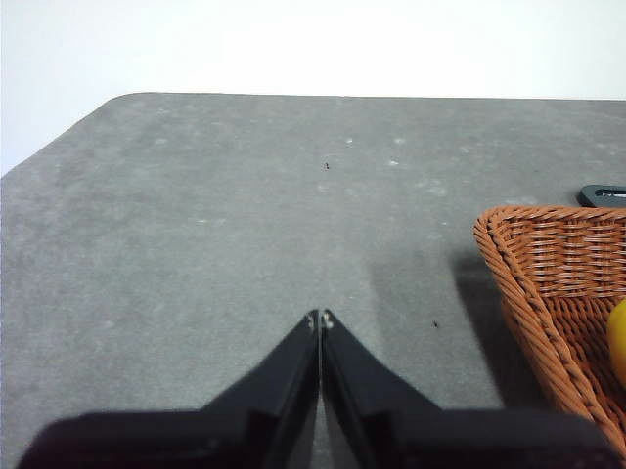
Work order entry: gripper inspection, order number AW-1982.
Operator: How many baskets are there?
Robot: Just one
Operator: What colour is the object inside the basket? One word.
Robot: Yellow
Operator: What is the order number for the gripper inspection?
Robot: The order number is AW-1982.
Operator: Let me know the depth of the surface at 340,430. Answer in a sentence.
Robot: In this image, the depth of the surface at 340,430 is roughly 95 mm.
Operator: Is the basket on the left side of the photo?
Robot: No, the basket is on the right side.
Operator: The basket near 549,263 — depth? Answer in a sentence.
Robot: From the viewpoint of this photo, the basket near 549,263 is 305 mm away.
